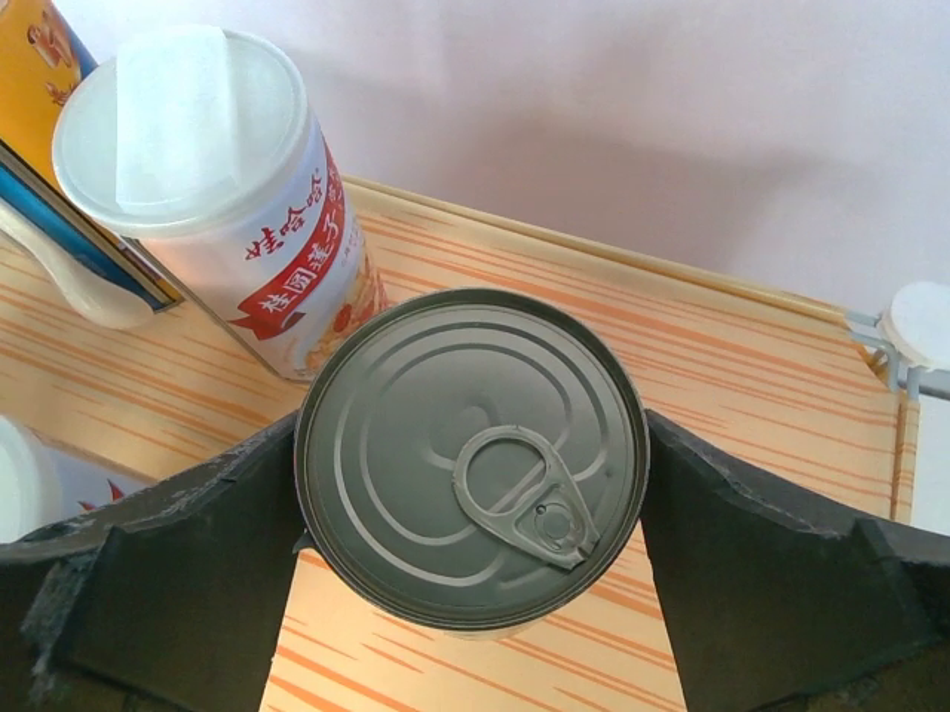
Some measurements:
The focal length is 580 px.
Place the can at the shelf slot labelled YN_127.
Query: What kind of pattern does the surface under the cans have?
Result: It has a wood-grain pattern of orange streaks on a pale background.
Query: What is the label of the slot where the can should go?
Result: The can should go in the slot labelled YN_127.
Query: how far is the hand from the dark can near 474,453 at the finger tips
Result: 32 millimeters away.
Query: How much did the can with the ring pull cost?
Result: I can't tell what it cost from the photo.
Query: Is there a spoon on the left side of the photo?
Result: Yes, there is a pale spoon at the left edge.
